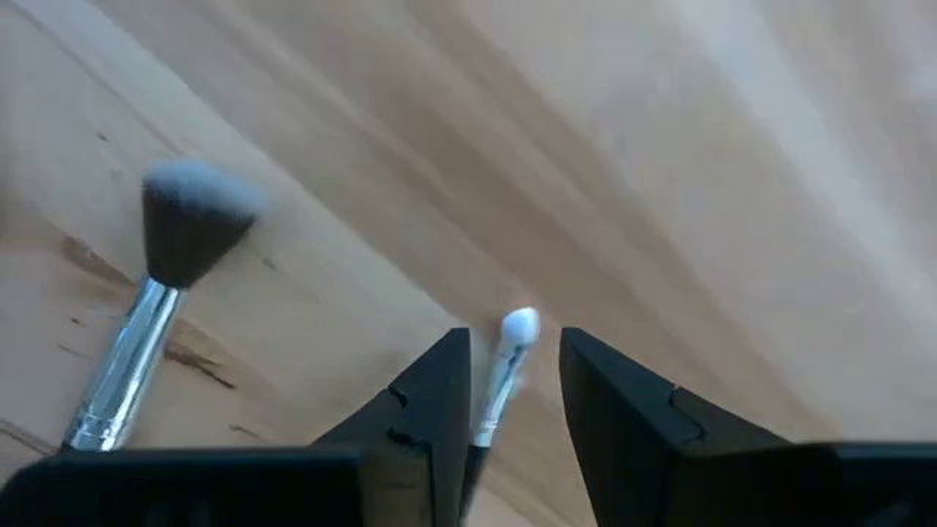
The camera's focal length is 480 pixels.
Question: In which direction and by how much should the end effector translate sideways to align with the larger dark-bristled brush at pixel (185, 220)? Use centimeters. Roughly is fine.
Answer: 7 cm left

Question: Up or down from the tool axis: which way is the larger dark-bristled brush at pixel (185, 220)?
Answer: up

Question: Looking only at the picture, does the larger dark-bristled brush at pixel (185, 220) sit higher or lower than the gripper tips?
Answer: higher

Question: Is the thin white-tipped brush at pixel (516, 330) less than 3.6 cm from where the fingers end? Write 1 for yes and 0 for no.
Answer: 1

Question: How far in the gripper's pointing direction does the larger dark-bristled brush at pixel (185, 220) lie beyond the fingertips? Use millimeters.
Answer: 6 mm

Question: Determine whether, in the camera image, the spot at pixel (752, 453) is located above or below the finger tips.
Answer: below

